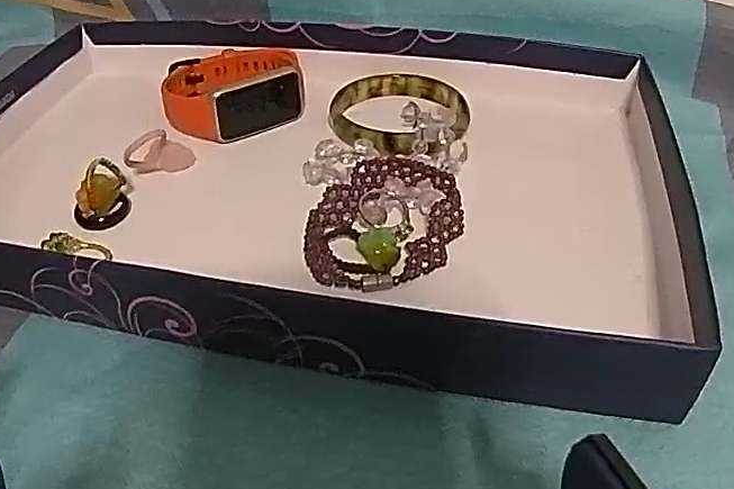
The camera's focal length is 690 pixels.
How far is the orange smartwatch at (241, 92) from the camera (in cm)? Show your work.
Physical size: about 6.3 cm
Opposite edges: (164, 111), (302, 78)
Apparent size = sqrt((302 - 164)^2 + (111 - 78)^2) = 142 px
Depth = focal length * physical size / apparent size = 690 * 6.3 / 142 = 30.6 cm
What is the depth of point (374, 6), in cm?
37.2
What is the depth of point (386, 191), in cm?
24.5
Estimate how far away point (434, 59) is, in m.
0.31
